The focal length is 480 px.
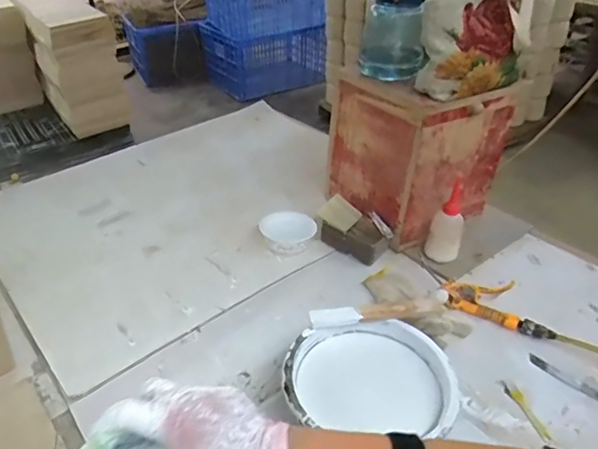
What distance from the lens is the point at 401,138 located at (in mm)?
887

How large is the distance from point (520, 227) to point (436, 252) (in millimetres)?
241

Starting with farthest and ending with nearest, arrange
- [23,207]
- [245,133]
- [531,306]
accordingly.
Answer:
[245,133] → [23,207] → [531,306]

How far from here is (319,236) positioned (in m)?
1.013

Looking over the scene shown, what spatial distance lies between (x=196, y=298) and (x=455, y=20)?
25.01 inches

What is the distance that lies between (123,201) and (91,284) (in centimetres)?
27.8

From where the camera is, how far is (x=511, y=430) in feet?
2.207

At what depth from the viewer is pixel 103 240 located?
3.338 ft

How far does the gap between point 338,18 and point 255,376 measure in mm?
2437

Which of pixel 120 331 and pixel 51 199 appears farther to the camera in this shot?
pixel 51 199

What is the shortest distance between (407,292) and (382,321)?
0.160 metres

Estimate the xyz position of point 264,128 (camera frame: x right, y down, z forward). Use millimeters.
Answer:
(-105, -285, 1432)

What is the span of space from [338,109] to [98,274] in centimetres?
59.6

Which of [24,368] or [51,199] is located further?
[51,199]

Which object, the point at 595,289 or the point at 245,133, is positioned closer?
the point at 595,289

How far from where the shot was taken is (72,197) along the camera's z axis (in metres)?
1.138

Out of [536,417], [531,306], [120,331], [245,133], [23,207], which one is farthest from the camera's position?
[245,133]

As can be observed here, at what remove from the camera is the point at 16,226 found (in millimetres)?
1034

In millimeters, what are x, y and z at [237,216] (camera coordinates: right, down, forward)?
(-137, -17, 1068)

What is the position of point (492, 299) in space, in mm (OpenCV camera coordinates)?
(338, 132, 882)

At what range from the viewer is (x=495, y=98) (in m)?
0.950

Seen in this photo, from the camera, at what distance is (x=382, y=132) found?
0.928 metres

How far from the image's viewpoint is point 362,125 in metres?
0.966
